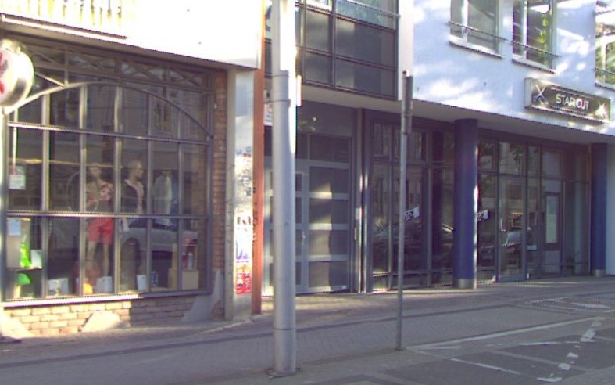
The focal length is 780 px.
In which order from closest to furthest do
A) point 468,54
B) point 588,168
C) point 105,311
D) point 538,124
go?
point 105,311
point 468,54
point 538,124
point 588,168

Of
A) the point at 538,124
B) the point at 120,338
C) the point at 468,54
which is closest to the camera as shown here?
the point at 120,338

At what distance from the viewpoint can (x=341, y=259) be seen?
15418mm

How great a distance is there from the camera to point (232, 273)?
1125cm

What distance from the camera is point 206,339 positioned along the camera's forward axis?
9.39 meters

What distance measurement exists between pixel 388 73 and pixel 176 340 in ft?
24.1

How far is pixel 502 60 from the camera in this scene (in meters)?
16.8

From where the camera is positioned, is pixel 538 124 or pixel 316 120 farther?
pixel 538 124

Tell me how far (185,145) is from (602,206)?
14.5 m

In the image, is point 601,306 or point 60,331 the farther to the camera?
point 601,306

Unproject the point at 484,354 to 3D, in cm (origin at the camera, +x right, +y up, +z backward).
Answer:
(201, -179, -923)

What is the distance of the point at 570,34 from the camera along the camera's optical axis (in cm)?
1906

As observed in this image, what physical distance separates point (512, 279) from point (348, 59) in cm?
766

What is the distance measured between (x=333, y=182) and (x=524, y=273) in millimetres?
7338

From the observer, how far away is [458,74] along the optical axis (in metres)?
15.7

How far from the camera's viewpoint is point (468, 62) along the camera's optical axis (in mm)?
15929

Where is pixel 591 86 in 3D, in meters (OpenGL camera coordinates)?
(6.69, 2.42, -19.73)

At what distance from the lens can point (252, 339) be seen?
9462 mm

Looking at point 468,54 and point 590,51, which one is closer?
point 468,54

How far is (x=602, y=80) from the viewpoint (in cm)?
2023

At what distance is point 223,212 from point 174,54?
2.32 meters

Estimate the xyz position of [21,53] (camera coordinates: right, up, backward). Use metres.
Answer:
(-3.51, 1.64, -9.22)

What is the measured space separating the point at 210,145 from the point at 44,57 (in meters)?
2.88
